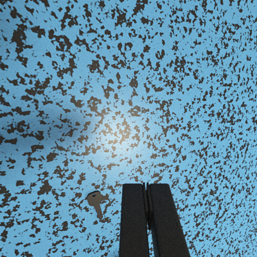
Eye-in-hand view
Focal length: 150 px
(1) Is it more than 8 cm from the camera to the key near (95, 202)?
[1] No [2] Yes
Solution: [2] Yes
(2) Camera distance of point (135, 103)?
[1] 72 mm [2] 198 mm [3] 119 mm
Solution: [2] 198 mm
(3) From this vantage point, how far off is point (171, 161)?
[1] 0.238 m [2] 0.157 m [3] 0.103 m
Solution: [1] 0.238 m
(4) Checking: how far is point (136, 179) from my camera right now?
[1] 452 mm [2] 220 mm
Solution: [2] 220 mm
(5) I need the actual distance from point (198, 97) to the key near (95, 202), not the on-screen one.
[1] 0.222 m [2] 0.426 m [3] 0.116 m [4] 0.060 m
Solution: [1] 0.222 m
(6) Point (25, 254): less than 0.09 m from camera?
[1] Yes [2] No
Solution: [2] No
